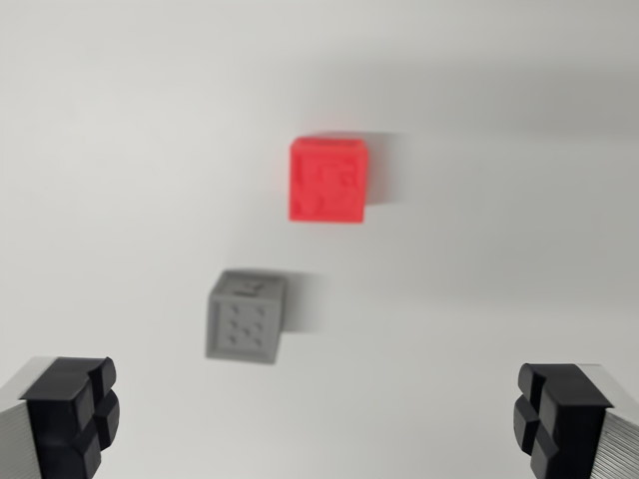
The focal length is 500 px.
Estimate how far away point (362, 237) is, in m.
0.42
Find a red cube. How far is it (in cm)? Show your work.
Location: (329, 167)
Edges: (291, 179), (366, 180)
Size in pixels = √((366 − 291)² + (180 − 179)²) = 75 px
True size ≈ 5.3 cm
Distance from the camera = focal length × true size / size in pixels = 500 × 5.3 / 75 = 35.3 cm
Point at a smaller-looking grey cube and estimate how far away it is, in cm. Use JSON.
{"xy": [247, 299], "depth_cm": 37.9}
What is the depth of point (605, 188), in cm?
40.5
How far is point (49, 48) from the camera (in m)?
0.38
